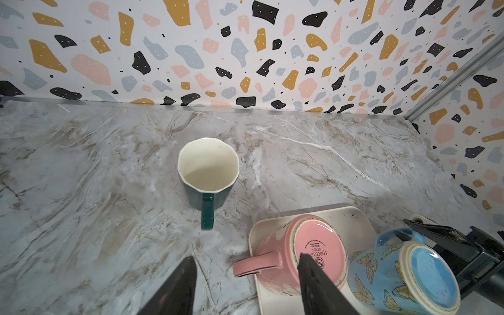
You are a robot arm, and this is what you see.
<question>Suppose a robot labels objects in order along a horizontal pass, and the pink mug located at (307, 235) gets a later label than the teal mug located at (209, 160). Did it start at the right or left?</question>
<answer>Left</answer>
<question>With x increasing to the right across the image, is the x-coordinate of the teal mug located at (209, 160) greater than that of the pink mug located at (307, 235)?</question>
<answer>No</answer>
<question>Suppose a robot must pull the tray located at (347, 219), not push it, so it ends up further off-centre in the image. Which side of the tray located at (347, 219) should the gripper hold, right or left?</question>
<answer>Right</answer>
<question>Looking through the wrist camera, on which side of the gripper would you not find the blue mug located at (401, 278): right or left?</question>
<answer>Left</answer>
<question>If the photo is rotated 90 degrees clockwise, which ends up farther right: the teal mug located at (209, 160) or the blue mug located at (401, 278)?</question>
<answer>The teal mug</answer>
